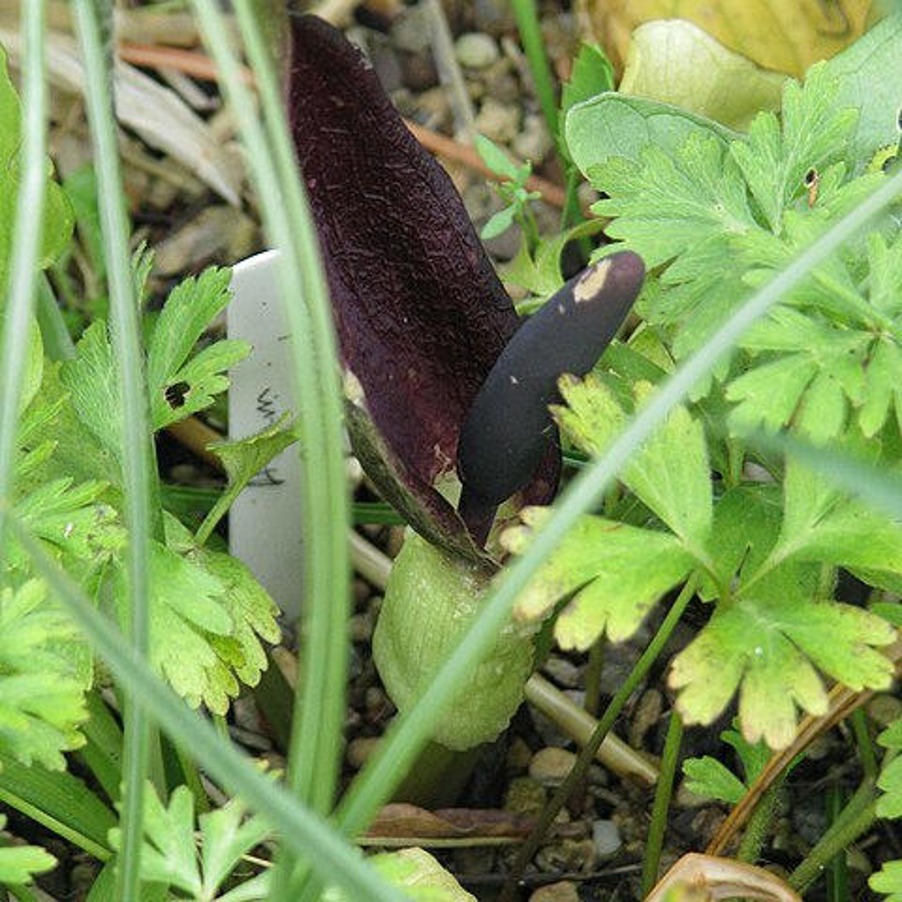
A ruler laid along the arum flower at pixel <433, 367> would read about 12.2 cm.
The arum flower at pixel <433, 367> is roughly 4.8 cm across.
From one end to the other, the black spadix at pixel <536, 386> is roughly 5.0 cm.
Measured along its longest side, the green leaf at pixel <778, 658> is about 3.4 cm.
In the real scene, the black spadix at pixel <536, 386> and the arum flower at pixel <433, 367> are separated by 4.2 cm, point to point.
